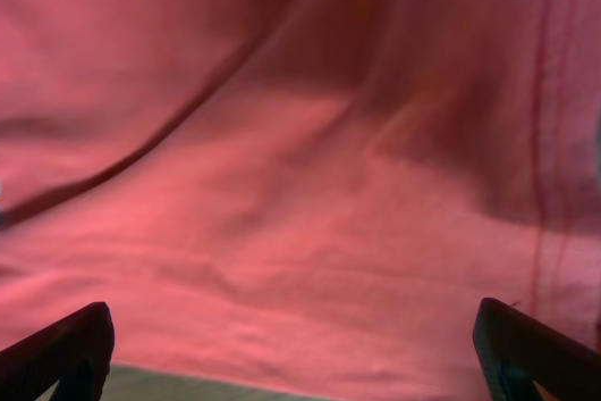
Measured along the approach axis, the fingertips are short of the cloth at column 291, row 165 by 7.2 cm.
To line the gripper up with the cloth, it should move 0.0 cm right and 1.9 cm up.
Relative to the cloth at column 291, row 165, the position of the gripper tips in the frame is lower.
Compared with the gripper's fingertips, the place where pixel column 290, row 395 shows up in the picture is lower.
